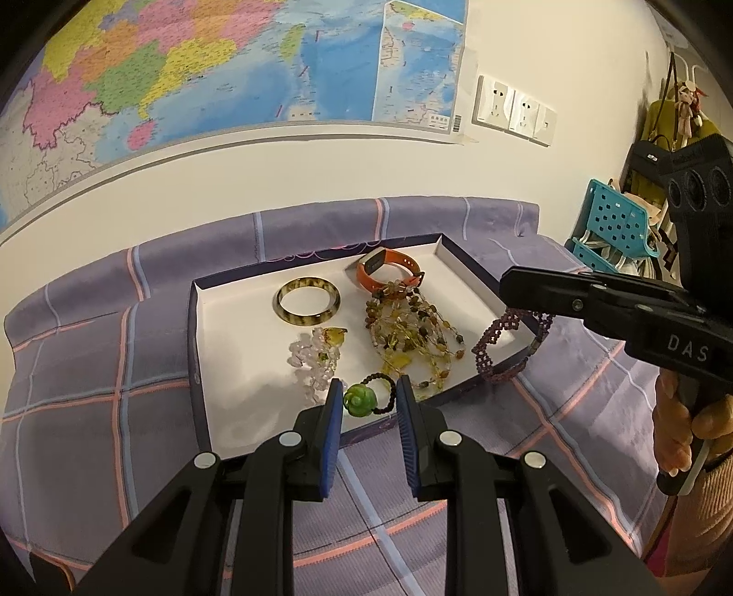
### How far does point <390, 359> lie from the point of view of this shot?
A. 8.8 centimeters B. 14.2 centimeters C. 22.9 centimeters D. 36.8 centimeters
C

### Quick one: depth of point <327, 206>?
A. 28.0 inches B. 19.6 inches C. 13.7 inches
C

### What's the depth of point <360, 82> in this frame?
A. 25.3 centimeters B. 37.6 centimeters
A

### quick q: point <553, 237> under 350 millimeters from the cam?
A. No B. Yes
A

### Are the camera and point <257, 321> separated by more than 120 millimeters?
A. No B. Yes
B

